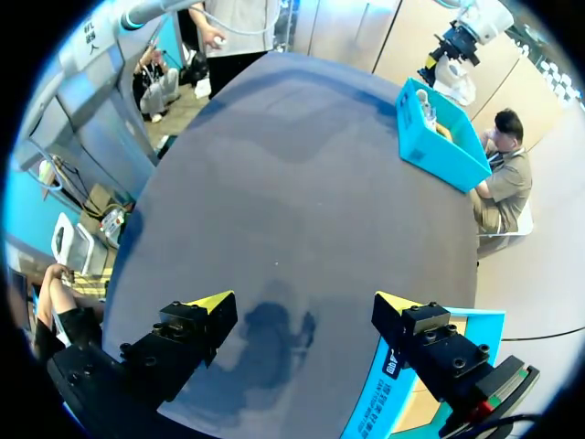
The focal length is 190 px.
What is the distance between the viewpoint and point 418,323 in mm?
66

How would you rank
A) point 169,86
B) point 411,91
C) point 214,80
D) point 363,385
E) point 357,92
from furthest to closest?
point 169,86 > point 214,80 > point 357,92 > point 411,91 > point 363,385

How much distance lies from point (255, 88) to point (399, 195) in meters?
0.591

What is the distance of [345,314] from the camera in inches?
13.30

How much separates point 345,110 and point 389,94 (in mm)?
321

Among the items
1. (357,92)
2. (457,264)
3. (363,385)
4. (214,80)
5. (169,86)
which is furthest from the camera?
(169,86)

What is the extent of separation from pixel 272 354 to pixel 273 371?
3.9cm

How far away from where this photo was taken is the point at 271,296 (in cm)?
33.4

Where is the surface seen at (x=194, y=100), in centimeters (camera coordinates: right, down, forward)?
(-119.6, -134.0, 149.0)

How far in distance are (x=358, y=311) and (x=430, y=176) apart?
0.457 meters

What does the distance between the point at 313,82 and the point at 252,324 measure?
0.784 meters

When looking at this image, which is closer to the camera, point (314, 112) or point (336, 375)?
point (336, 375)

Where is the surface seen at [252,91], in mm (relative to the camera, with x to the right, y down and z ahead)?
(-182, -457, 530)

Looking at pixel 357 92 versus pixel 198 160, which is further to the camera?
pixel 357 92

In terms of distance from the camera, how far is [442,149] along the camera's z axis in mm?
398

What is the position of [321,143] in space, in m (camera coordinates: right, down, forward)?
(0.041, -0.214, 0.472)

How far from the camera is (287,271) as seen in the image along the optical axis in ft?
1.162

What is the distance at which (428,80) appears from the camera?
33.4cm

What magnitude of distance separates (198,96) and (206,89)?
117 millimetres

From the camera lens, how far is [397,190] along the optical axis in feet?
1.482

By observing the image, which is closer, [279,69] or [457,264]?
[457,264]

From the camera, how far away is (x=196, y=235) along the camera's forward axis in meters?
0.353

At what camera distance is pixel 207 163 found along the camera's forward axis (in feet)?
1.355
